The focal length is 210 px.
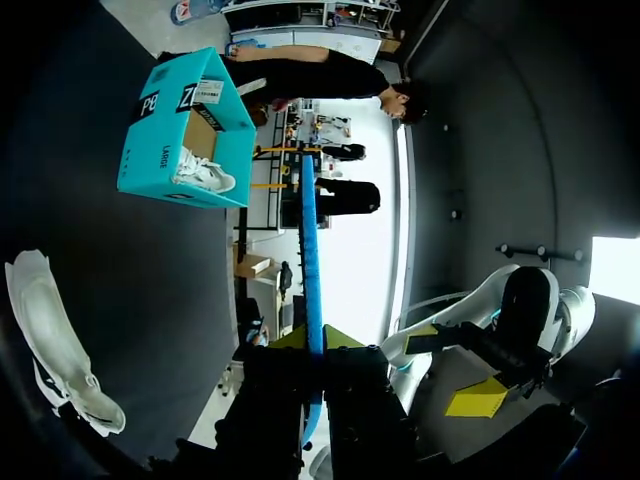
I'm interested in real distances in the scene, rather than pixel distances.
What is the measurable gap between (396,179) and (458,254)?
160.4 centimetres

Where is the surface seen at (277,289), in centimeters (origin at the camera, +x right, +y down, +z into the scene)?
(-51.7, 56.4, 262.0)

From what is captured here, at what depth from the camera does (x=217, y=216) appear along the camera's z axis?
2.414 feet

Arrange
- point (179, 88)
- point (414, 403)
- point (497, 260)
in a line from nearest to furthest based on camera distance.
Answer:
1. point (179, 88)
2. point (497, 260)
3. point (414, 403)

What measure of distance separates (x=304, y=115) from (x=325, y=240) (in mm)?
2115

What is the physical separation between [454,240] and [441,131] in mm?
1876

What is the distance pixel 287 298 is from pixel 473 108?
408.8cm

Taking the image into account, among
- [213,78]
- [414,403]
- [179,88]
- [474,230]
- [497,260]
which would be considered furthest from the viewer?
[414,403]

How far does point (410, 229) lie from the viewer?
9.559ft

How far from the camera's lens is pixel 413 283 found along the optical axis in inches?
118.69

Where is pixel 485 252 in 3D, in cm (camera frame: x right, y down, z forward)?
(212.8, 9.3, 206.8)

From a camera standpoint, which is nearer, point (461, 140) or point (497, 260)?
point (497, 260)

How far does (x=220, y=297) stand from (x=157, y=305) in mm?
412

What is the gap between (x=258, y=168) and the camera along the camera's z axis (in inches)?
125.55

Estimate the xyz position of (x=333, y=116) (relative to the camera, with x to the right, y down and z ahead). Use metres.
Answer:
(0.265, -2.212, 3.146)

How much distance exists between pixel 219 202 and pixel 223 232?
0.34 m

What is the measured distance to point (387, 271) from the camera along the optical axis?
3.36 m

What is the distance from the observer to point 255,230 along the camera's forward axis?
326.2 centimetres

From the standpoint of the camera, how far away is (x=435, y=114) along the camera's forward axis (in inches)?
107.97

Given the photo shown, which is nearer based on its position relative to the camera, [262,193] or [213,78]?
[213,78]

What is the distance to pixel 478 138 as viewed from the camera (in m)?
1.99

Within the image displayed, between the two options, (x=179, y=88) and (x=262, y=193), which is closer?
(x=179, y=88)

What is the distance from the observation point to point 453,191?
271.2 cm
